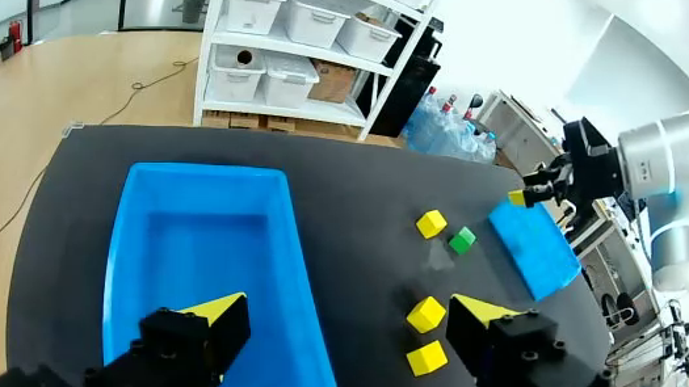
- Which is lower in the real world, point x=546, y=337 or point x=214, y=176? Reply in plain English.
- Point x=214, y=176 is lower.
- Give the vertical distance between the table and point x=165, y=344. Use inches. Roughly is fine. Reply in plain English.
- It's 7 in up.
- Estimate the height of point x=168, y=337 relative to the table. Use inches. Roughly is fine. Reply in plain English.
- It's 7 in up.
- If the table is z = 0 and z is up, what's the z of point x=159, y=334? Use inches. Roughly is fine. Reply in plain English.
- It's 7 in up.
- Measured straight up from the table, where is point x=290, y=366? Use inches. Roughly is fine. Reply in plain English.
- It's 0 in up.
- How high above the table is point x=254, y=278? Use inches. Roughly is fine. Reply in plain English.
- Its height is 0 in.
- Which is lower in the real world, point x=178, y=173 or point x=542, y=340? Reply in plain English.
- It's point x=178, y=173.
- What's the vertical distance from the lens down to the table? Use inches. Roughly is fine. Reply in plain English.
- It's 11 in up.
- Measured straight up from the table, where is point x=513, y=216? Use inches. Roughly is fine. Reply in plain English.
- Its height is 2 in.
